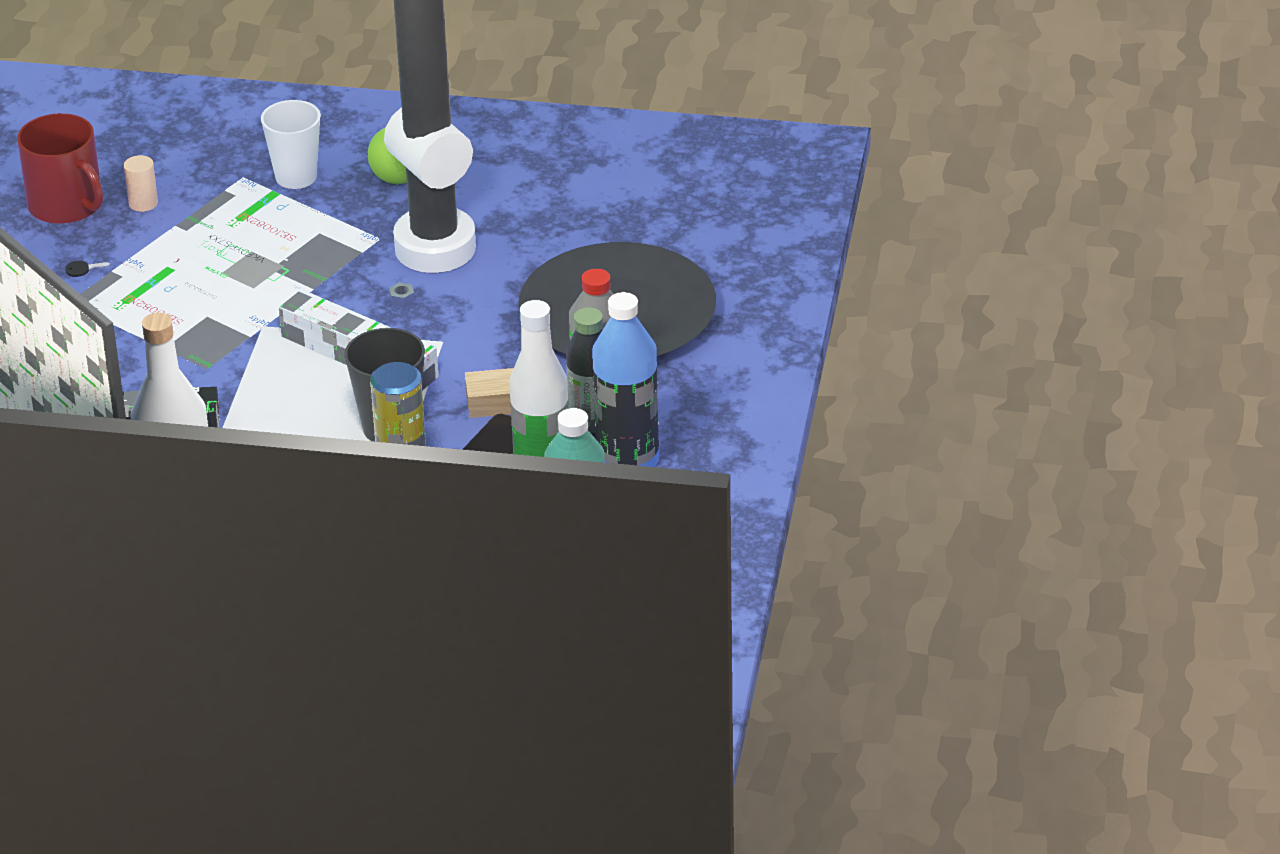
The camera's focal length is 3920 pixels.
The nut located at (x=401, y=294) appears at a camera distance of 4.41 metres.
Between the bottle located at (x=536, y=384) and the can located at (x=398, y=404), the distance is 0.15 metres.
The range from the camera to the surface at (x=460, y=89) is 5.99 metres.
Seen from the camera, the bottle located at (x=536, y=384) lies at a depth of 4.03 metres.
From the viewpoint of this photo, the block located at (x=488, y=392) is 4.22 metres away.
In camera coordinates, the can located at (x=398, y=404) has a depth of 4.07 metres.
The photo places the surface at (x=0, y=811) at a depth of 3.89 metres.
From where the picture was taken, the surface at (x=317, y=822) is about 3.83 metres away.
